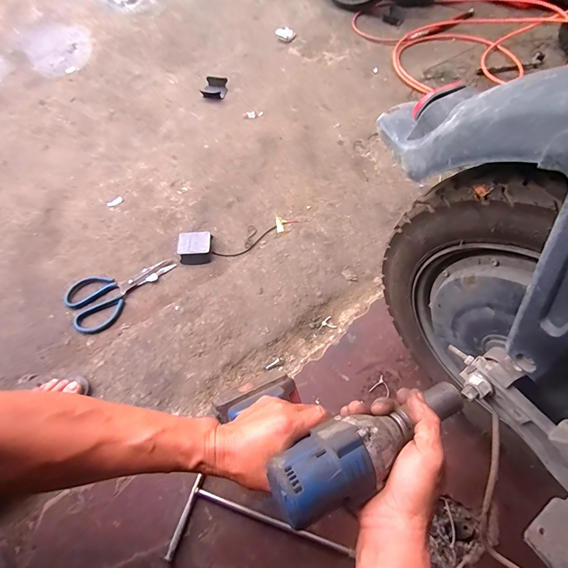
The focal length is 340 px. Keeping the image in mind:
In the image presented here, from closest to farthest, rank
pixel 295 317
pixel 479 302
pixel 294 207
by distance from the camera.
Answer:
pixel 479 302, pixel 295 317, pixel 294 207

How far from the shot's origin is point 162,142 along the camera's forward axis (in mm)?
962

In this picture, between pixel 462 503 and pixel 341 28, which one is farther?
pixel 341 28

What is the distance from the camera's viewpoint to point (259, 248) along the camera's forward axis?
76.7 cm

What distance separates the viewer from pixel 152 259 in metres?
0.763

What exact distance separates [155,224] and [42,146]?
0.484 meters

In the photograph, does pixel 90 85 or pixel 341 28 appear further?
pixel 341 28

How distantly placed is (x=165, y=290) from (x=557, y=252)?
2.152 feet

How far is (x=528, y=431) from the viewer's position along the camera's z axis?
13.65 inches

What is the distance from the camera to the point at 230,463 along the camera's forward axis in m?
0.322

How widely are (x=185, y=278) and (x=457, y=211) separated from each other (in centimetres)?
56.2

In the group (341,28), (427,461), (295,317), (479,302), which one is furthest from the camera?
(341,28)

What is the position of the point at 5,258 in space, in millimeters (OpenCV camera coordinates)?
(-638, -58, 784)

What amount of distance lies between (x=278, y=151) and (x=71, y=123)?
2.160ft

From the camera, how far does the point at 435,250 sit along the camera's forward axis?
394mm

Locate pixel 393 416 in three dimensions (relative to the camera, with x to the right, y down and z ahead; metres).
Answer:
(0.105, 0.128, 0.329)

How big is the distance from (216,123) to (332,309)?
0.673 metres

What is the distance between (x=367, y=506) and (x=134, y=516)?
0.386m

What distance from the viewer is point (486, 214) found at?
0.310 meters

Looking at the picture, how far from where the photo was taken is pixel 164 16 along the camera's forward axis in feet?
4.417

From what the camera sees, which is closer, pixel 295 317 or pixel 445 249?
pixel 445 249

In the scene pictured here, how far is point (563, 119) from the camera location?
0.227 meters

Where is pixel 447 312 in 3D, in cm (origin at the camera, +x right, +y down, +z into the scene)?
(20.2, 3.6, 42.4)
